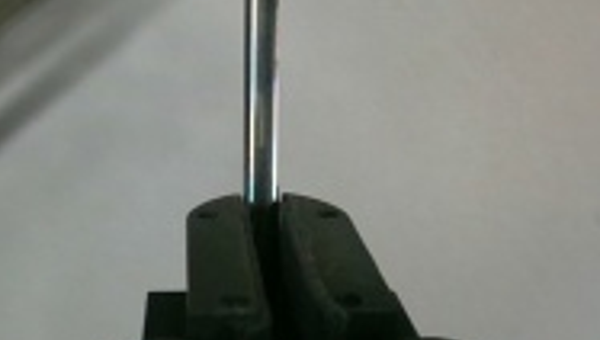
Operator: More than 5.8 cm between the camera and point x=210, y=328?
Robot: Yes.
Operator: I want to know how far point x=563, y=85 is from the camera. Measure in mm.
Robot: 224 mm.
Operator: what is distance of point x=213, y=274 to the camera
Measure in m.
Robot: 0.086 m.
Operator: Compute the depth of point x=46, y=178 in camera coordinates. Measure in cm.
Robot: 18.4 cm.
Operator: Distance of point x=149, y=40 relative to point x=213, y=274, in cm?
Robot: 12.8 cm.
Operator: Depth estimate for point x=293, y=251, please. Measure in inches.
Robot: 3.6 in.
